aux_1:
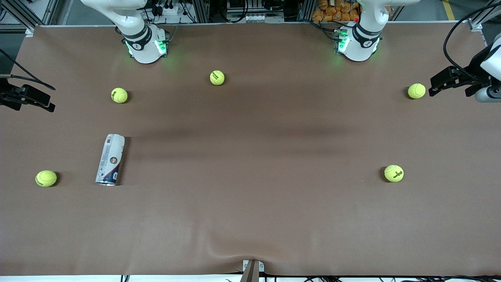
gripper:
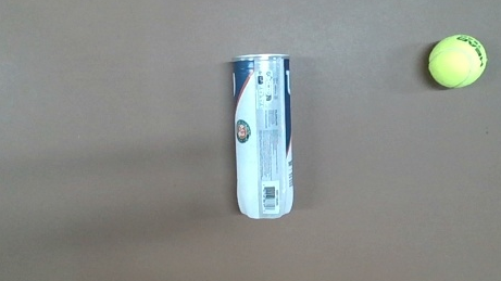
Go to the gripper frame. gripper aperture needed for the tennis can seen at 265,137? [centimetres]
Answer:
7.2 centimetres
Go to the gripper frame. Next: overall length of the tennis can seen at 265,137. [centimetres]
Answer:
20.5 centimetres
